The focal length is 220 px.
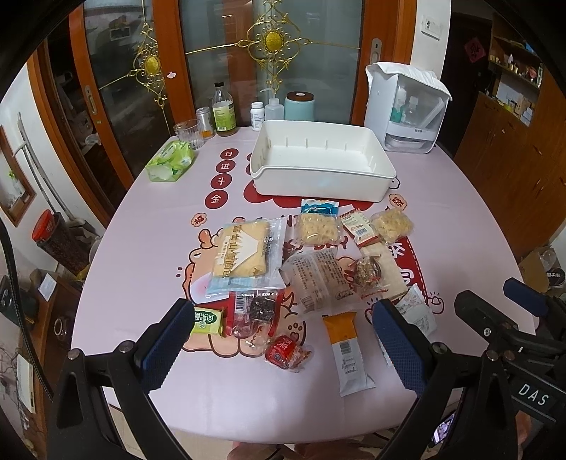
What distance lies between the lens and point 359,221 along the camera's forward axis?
16.53 inches

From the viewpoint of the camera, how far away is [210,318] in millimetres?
304

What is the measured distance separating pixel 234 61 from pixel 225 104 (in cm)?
17.5

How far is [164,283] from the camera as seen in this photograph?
0.35 meters

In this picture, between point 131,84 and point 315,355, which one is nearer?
point 315,355

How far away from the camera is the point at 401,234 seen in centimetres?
38.4

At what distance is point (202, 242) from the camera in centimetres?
41.0

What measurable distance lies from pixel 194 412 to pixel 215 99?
0.79m

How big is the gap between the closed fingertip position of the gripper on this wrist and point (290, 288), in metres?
0.23

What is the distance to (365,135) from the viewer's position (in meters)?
0.55

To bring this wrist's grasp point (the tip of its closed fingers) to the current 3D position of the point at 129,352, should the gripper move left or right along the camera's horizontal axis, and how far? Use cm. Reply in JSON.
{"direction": "left", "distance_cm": 5.7}

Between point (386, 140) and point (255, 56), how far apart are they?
513 millimetres

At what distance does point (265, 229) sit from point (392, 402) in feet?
1.19

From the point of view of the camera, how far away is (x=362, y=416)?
0.22 meters

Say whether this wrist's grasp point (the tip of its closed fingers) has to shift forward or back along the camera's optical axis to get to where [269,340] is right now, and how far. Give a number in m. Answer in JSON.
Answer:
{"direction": "forward", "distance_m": 0.170}

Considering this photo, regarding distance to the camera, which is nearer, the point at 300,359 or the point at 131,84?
the point at 300,359

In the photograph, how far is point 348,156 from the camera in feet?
1.93

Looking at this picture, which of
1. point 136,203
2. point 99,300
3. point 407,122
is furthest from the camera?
point 407,122

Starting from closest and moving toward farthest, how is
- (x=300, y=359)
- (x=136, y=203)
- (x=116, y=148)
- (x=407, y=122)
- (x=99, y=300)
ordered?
(x=300, y=359), (x=99, y=300), (x=136, y=203), (x=407, y=122), (x=116, y=148)

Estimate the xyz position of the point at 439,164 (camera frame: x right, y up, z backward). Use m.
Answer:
(0.578, 0.275, -0.608)

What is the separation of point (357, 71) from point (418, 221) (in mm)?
564

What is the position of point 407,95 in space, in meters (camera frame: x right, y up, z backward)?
(0.388, 0.446, -0.477)

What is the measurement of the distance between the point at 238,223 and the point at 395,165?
1.658 ft

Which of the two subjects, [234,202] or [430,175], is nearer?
[234,202]

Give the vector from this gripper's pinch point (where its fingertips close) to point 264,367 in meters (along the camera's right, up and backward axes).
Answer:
(-0.024, -0.150, -0.145)

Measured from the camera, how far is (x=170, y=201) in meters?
0.48

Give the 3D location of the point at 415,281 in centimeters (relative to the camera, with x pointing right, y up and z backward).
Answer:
(25.3, -7.8, -35.2)
